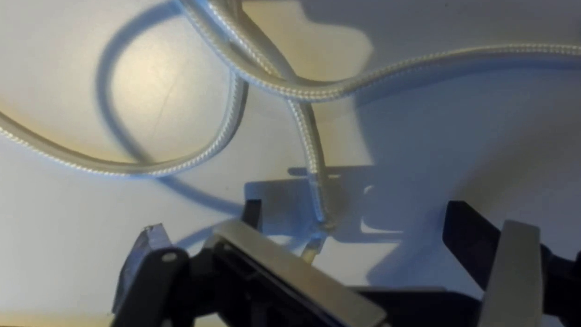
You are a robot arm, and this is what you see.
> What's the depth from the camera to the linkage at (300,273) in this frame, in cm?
Roughly 9.0 cm
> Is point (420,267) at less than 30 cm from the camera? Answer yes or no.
Yes
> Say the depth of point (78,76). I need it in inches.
Roughly 5.6 in
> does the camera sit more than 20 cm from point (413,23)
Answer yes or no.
No
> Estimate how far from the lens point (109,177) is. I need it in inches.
Roughly 6.0 in
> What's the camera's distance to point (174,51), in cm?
Roughly 13.9 cm
